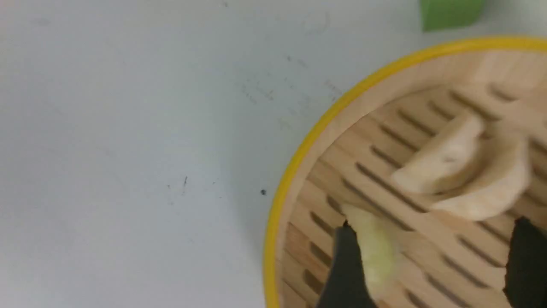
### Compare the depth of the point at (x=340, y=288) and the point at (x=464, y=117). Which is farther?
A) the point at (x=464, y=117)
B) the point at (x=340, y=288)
A

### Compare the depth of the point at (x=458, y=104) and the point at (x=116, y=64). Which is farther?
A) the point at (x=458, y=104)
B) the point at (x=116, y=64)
B

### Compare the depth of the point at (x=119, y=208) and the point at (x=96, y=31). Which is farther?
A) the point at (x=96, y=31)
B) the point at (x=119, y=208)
A

